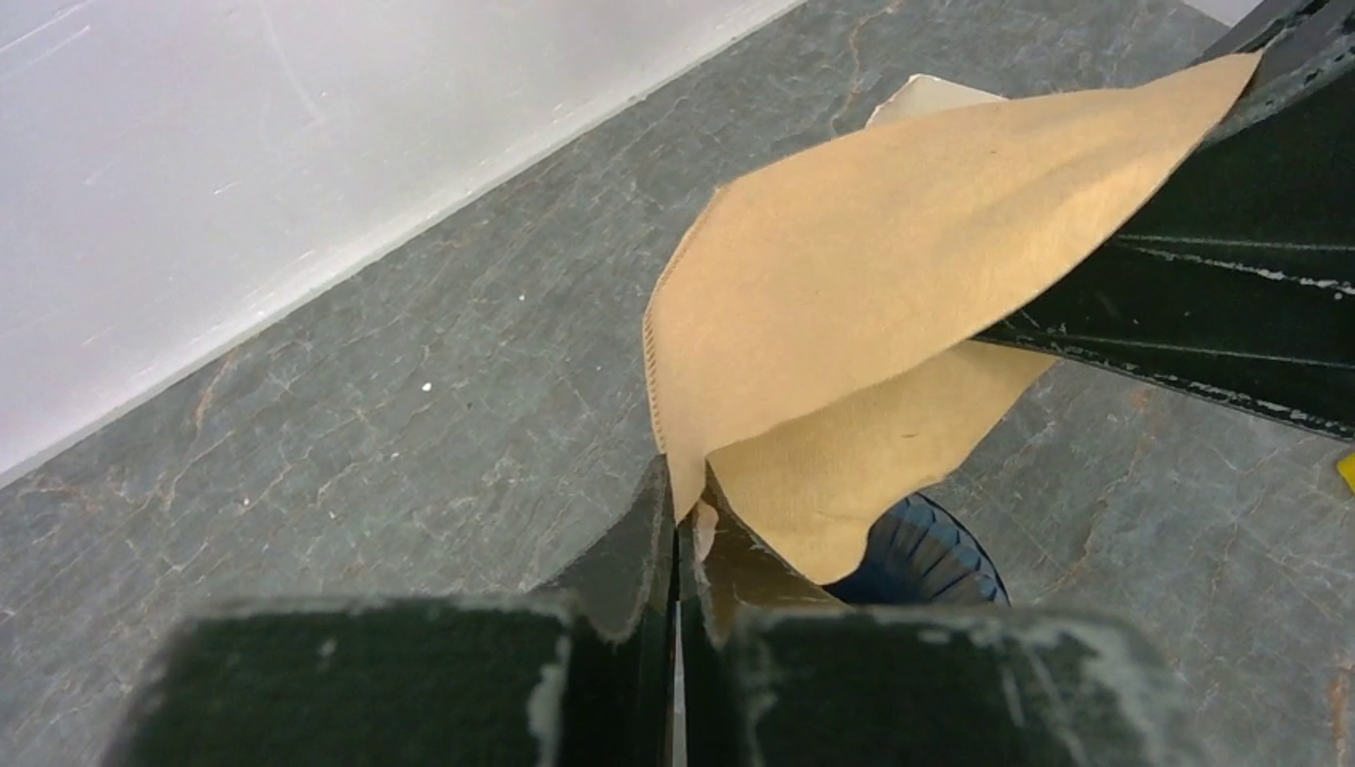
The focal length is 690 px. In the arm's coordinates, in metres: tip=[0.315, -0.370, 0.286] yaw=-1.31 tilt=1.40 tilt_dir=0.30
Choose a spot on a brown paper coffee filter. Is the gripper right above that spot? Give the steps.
Brown paper coffee filter: at (890, 238)
Going straight down, the gripper lands at: (790, 654)
Offset right in the picture ≈ 0.045 m
Offset up in the picture ≈ 0.017 m
Picture right, in the arm's axes = (cos(yaw), sin(yaw)) = (cos(-1.31), sin(-1.31)) = (0.258, -0.966)
Picture up, in the arm's axes = (-sin(yaw), cos(yaw)) = (0.966, 0.258)
Move = offset right × picture right + offset up × picture up = 0.045 × (0.258, -0.966) + 0.017 × (0.966, 0.258) = (0.028, -0.039) m
Target = tip + move = (0.315, -0.370) + (0.028, -0.039) = (0.343, -0.409) m
Distance to move = √(0.028² + (-0.039)²) = 0.048 m
Lined up (within 0.02 m)? 0.048 ≥ 0.02, so no
